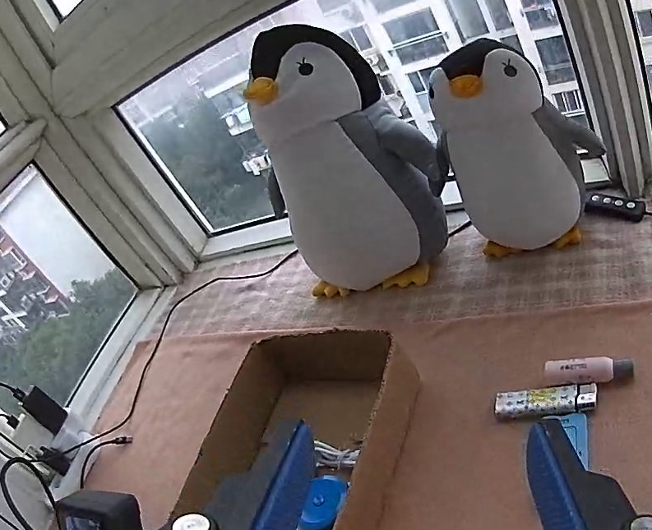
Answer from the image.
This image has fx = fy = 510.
The camera sees the patterned tube at x=544, y=403 at a depth of 34.8 cm.
For point x=616, y=223 versus point x=551, y=371, the deeper object is point x=616, y=223.
Along the optical axis, point x=45, y=365 is offset behind point x=400, y=11 by 22.2 cm.
The distance between the lens and the pink tube at x=585, y=370 is 34.1 cm.
The distance from the camera to point x=605, y=508 is 7.4 cm.
Ranking point x=117, y=319 and point x=411, y=76 by depth, the farther comes out as point x=117, y=319.
